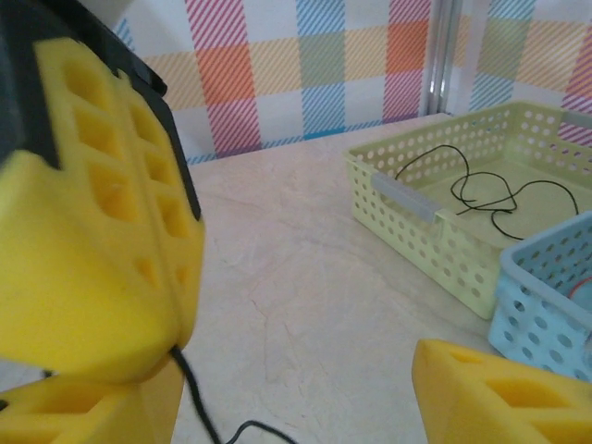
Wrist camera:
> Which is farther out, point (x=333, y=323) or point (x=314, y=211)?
point (x=314, y=211)
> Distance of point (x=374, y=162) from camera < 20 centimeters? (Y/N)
N
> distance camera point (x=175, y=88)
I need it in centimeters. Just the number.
58.5
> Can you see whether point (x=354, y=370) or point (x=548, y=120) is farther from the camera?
point (x=548, y=120)
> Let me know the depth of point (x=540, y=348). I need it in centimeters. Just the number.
22.3
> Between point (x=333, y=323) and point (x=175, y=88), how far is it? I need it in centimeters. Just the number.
47.0
